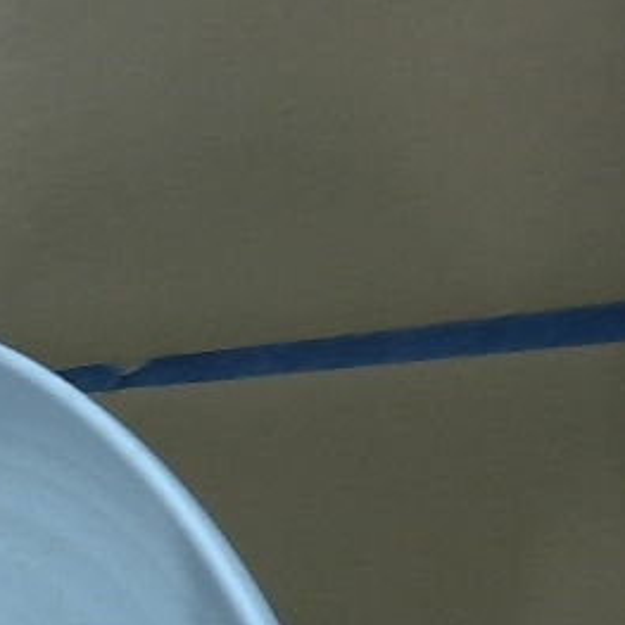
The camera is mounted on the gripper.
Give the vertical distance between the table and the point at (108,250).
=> 0.00 meters
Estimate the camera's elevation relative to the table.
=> 0.27 meters
